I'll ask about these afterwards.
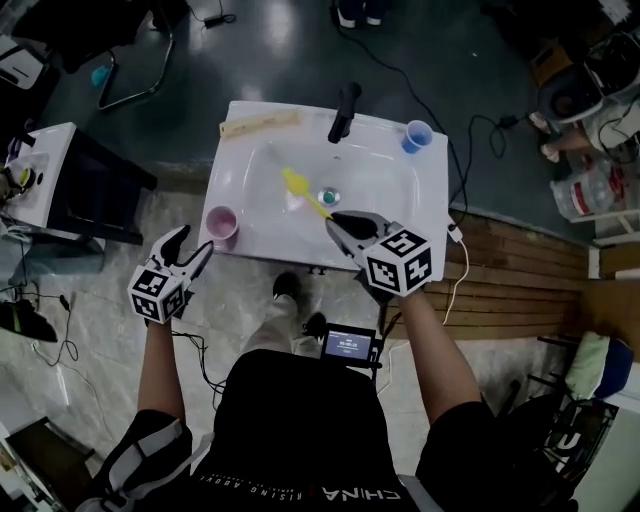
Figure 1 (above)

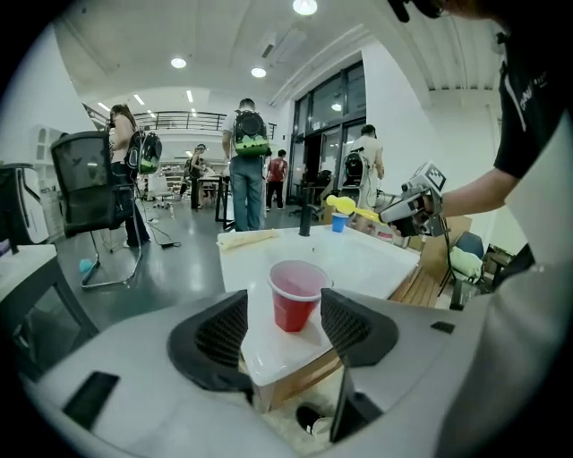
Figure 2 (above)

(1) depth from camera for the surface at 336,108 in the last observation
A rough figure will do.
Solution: 3053 mm, roughly.
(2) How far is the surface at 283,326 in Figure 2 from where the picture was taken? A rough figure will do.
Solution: I'd estimate 158 mm.
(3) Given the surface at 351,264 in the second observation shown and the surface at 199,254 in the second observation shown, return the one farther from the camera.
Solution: Looks like the surface at 199,254 in the second observation shown.
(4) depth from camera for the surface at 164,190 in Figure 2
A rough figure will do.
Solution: The surface at 164,190 in Figure 2 sits about 2943 mm away.
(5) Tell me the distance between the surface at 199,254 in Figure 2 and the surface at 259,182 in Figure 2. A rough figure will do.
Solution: Best guess: 991 mm.
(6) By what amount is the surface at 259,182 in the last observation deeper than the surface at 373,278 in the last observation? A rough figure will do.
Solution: By about 1178 mm.
